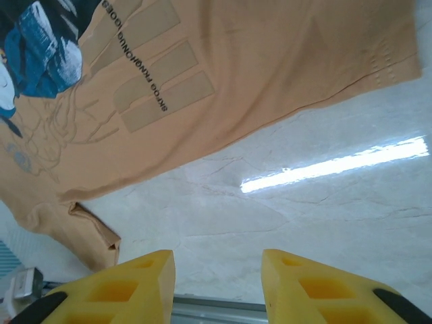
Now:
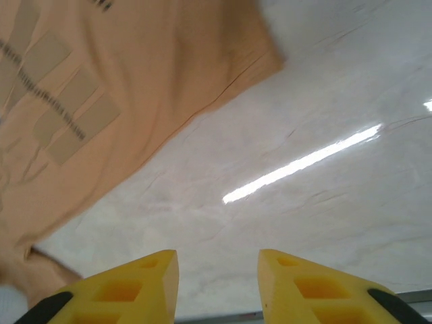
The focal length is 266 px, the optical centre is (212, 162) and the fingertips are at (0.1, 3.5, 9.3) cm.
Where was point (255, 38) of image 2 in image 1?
[399, 39]
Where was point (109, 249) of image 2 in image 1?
[157, 220]
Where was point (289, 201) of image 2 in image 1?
[370, 210]
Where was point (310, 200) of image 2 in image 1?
[395, 213]
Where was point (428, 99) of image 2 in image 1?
out of view
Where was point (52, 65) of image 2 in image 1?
[154, 34]
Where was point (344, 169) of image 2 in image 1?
out of view
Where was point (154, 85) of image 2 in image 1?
[263, 71]
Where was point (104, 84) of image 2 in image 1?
[205, 61]
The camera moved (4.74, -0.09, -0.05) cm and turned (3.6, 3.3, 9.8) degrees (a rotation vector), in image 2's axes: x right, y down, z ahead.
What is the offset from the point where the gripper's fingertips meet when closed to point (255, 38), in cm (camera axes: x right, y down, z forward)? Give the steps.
Same point in image 1: (399, 39)
Lens distortion: small
Corrected for the turn = (399, 39) rotated by (-3.6, -3.3, -9.8) degrees = (352, 36)
Parallax in x = 352 - 255 = 97 px
Pixels from centre = 352 - 212 = 140 px
Depth = (focal length · move right - pixels from centre · move ahead) / parallax = (266 · 4.74 - 140 · (-0.05)) / 97 = (1260.84 - (-7)) / 97 = 1267.84 / 97 = 13.1 cm
Right of the camera = (x - centre x) · depth / focal length = (255 - 212) · 13.1 / 266 = 2.1 cm
Down from the camera = (y - centre y) · depth / focal length = (38 - 162) · 13.1 / 266 = -6.1 cm
From the fingertips = (right, down, depth) - fingertips = (2.1, -6.1, 13.1) - (0.1, 3.5, 9.3) = (2.0, -9.6, 3.8) cm
If I closed now, would that point be between the fingertips? no
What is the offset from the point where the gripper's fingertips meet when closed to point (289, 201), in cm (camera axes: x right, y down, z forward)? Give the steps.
Same point in image 1: (370, 210)
Lens distortion: small
Corrected for the turn = (370, 210) rotated by (-3.6, -3.3, -9.8) degrees = (358, 200)
Parallax in x = 358 - 289 = 69 px
Pixels from centre = 358 - 212 = 146 px
Depth = (focal length · move right - pixels from centre · move ahead) / parallax = (266 · 4.74 - 146 · (-0.05)) / 69 = (1260.84 - (-7.3)) / 69 = 1268.14 / 69 = 18.4 cm
Right of the camera = (x - centre x) · depth / focal length = (289 - 212) · 18.4 / 266 = 5.3 cm
Down from the camera = (y - centre y) · depth / focal length = (201 - 162) · 18.4 / 266 = 2.7 cm
From the fingertips = (right, down, depth) - fingertips = (5.3, 2.7, 18.4) - (0.1, 3.5, 9.3) = (5.2, -0.8, 9.1) cm
If I closed now, would that point be between the fingertips? no
